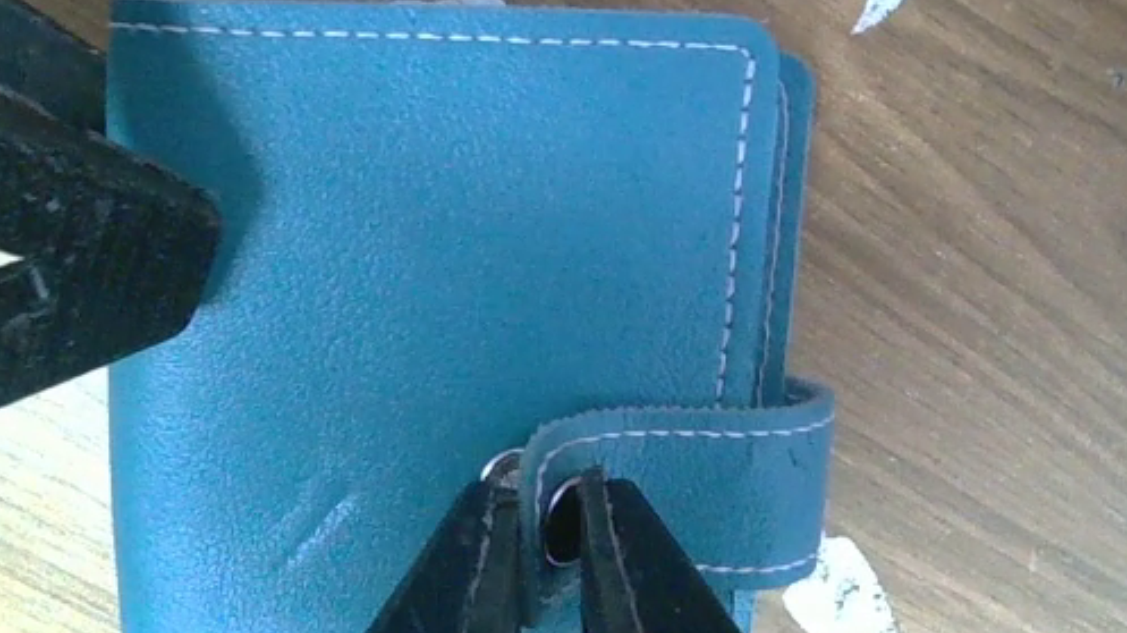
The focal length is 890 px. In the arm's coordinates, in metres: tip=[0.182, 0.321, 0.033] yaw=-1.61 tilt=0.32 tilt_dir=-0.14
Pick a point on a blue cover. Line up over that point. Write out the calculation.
Blue cover: at (511, 223)
Going straight down, the gripper lands at: (552, 531)
Error right in the image ~ -0.004 m
Error up in the image ~ 0.034 m
Image right, in the arm's axes = (cos(yaw), sin(yaw)) = (cos(-1.61), sin(-1.61)) = (-0.039, -0.999)
Image up, in the arm's axes = (-sin(yaw), cos(yaw)) = (0.999, -0.039)
Move = error right * image right + error up * image up = -0.004 * (-0.039, -0.999) + 0.034 * (0.999, -0.039) = (0.034, 0.003) m
Goal = tip + move = (0.182, 0.321) + (0.034, 0.003) = (0.216, 0.324) m
Distance to move = sqrt(0.034**2 + 0.003**2) = 0.034 m
Lined up before moving (within 0.02 m)? 0.034 >= 0.02, so no
